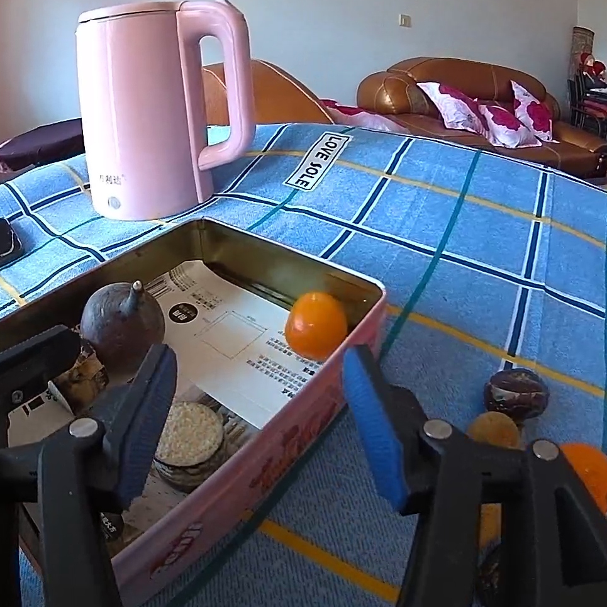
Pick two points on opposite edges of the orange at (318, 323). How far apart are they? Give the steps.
Real size ≈ 3.6 cm
Endpoints: (302, 356), (332, 296)
Size in the image = √((332 − 302)² + (356 − 296)²) = 67 px
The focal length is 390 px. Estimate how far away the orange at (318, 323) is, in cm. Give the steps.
Distance from the camera = focal length × real size ÷ size in the image = 390 × 3.6 ÷ 67 = 21.0 cm
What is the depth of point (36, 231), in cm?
35.9
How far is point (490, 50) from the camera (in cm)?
245.8
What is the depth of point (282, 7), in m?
2.000
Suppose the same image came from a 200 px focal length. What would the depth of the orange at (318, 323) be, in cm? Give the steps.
Distance from the camera = focal length × real size ÷ size in the image = 200 × 3.6 ÷ 67 = 10.7 cm
